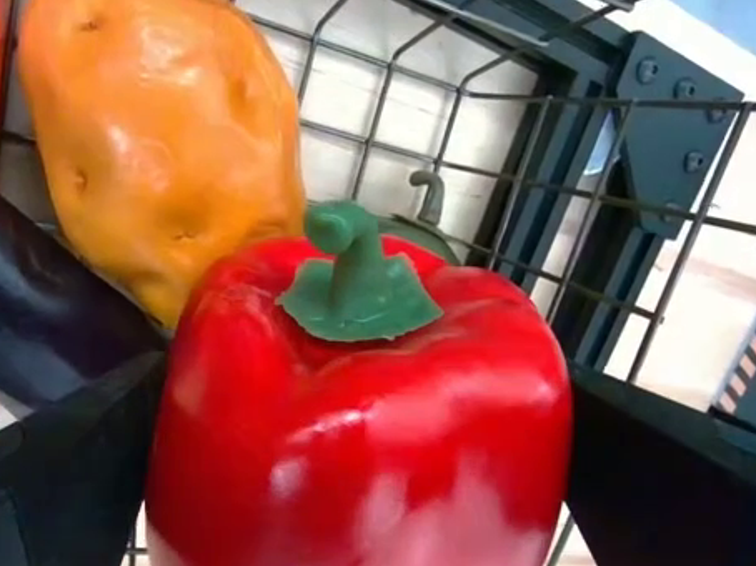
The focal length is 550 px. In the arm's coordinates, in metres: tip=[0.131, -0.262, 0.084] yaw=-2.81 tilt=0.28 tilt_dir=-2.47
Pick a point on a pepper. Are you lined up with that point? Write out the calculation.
Pepper: pixel (362, 450)
Spot straight below the gripper: (362, 383)
Gap right in the picture: about -0.013 m
Gap up in the picture: about 0.008 m, after correcting for the viewing angle (in raw pixels, the point is below the landing spot)
Picture right, in the arm's axes = (cos(yaw), sin(yaw)) = (cos(-2.81), sin(-2.81)) = (-0.946, -0.326)
Picture up, in the arm's axes = (-sin(yaw), cos(yaw)) = (0.326, -0.946)
Move = gap right * picture right + gap up * picture up = -0.013 * (-0.946, -0.326) + 0.008 * (0.326, -0.946) = (0.015, -0.003) m
New position = tip + move = (0.131, -0.262) + (0.015, -0.003) = (0.146, -0.265) m
Length of the move = sqrt(0.015^2 + (-0.003)^2) = 0.015 m
Lined up (within 0.02 m)? 0.015 < 0.02, so yes
